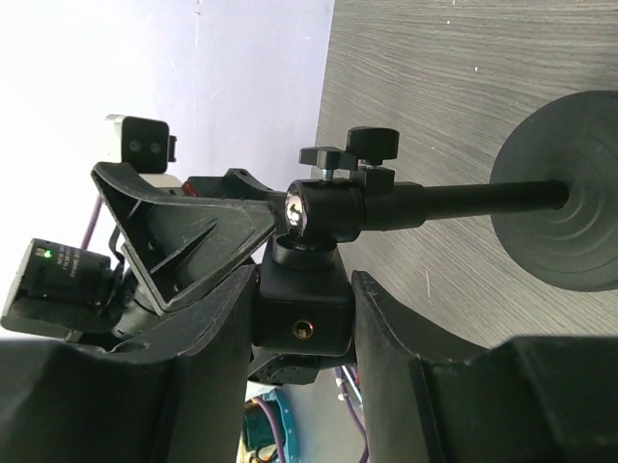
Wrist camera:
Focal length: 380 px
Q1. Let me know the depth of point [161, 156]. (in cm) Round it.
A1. About 30 centimetres

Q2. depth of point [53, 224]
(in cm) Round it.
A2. About 58 centimetres

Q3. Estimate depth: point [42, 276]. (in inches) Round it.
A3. About 10 inches

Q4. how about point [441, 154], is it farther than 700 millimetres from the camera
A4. No

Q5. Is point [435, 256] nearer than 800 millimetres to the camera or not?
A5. Yes

